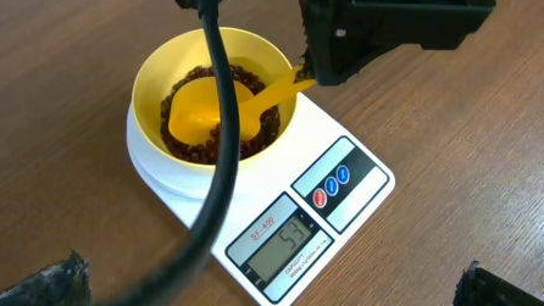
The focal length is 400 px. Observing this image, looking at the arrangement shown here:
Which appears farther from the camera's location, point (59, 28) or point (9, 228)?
point (59, 28)

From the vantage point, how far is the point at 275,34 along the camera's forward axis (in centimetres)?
41.8

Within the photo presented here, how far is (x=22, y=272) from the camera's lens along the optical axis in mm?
314

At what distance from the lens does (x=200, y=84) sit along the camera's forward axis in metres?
0.290

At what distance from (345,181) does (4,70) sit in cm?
35.3

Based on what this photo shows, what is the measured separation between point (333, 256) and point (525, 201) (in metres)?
0.179

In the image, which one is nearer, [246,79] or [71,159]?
[246,79]

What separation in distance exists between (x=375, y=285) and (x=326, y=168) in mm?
100

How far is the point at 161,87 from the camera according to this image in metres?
0.308

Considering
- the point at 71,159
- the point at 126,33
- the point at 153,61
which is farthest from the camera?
the point at 126,33

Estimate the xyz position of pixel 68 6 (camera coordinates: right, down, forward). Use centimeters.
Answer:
(-22.3, -16.1, 43.3)

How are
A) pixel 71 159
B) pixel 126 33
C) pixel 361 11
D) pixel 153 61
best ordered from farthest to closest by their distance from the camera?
pixel 126 33 → pixel 71 159 → pixel 153 61 → pixel 361 11

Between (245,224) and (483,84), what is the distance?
0.279 metres

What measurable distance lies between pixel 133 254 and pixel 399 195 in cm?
22.8

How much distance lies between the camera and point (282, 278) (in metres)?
0.298

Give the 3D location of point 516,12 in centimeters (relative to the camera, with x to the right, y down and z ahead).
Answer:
(27.7, -15.9, 43.8)

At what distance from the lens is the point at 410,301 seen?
30.8cm

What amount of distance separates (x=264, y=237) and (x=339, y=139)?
0.347 feet

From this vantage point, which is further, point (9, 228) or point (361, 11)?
point (9, 228)

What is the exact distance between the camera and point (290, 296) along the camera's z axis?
0.295 m

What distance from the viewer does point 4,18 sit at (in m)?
0.424

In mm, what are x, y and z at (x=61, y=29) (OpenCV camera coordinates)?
(-223, -131, 419)

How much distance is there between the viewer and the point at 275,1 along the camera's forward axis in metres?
0.439
